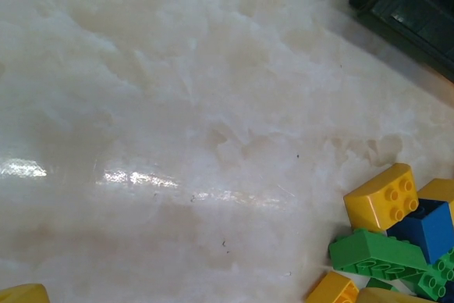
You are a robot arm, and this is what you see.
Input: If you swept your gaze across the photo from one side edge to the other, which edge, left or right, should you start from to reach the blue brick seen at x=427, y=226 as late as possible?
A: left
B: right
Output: A: left
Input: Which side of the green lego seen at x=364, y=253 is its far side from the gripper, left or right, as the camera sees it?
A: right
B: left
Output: A: right
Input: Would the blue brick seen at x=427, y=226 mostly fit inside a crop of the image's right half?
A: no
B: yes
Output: B: yes
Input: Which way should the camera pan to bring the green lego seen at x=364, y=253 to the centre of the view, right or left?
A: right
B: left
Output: A: right
